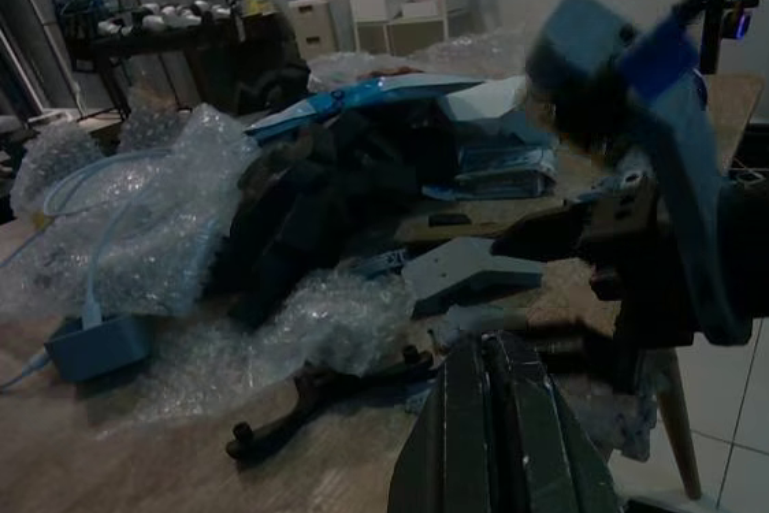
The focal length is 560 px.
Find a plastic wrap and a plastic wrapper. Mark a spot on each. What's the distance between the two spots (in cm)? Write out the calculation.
Plastic wrap: pixel (342, 323), depth ≈ 25.4 cm
Plastic wrapper: pixel (181, 196), depth ≈ 32.9 cm
Offset in the image plane ≈ 12.9 cm
Depth offset = 32.9 − 25.4 = 7.5 cm
Straight-line distance = √(offset in the image plane² + depth offset²) = √(12.9² + 7.5²) = 14.9 cm
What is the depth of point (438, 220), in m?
0.402
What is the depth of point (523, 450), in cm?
7.4
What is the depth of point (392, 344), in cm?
29.3
